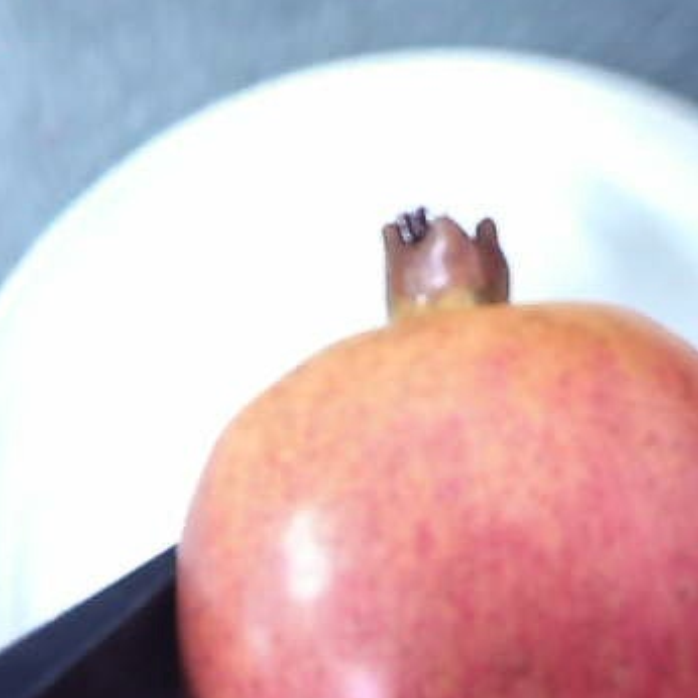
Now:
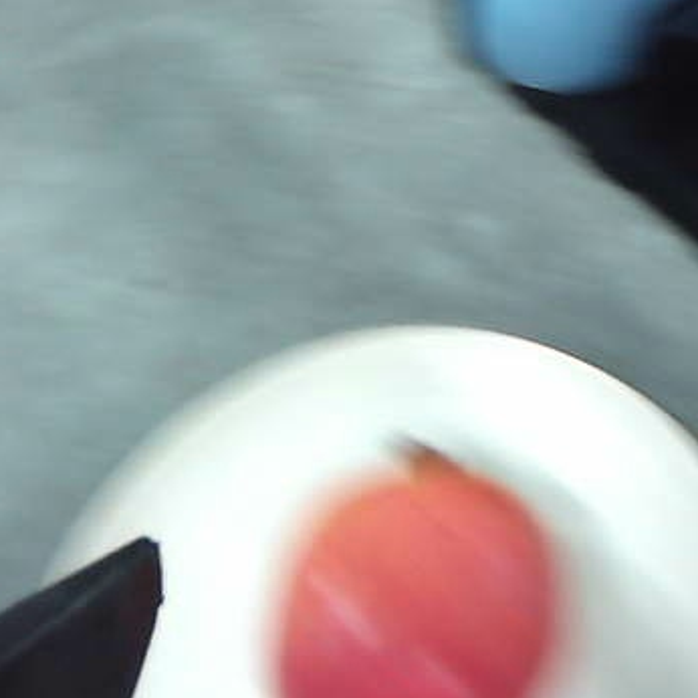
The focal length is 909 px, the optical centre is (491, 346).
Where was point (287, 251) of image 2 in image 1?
out of view
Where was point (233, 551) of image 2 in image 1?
[148, 415]
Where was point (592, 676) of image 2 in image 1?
hidden
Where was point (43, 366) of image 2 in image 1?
out of view
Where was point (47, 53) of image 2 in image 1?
out of view
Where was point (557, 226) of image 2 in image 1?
out of view
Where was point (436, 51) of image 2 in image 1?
out of view
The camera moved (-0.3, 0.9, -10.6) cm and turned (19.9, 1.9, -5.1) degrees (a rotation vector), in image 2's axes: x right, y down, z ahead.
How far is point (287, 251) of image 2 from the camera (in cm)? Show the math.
In image 1: out of view, so can't triangulate
Depth ≈ 34.0 cm
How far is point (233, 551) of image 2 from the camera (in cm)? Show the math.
In image 1: (148, 415)
Lens distortion: small
Corrected for the turn = (148, 415) rotated by (-19.9, -1.9, 5.1) degrees = (61, 721)
Disparity in x = 61 - 233 = -172 px
Pixels from centre = 61 - 491 = -430 px
Depth = (focal length · move right - pixels from centre · move ahead) / disparity = (909 · (-0.3) - (-430) · (-10.6)) / (-172) = (-272.7 - 4558) / (-172) = -4830.7 / (-172) = 28.1 cm
